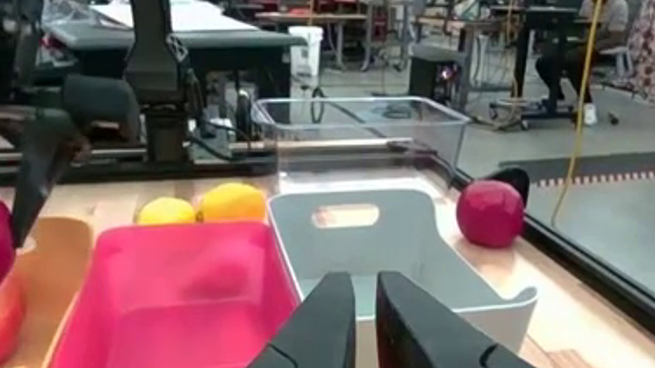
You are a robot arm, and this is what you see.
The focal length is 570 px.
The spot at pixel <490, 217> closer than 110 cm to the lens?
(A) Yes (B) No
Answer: A
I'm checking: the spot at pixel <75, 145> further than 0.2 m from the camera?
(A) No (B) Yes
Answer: B
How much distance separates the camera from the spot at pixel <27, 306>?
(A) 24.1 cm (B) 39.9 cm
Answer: B
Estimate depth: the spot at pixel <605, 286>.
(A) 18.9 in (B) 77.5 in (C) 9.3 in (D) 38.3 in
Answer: A
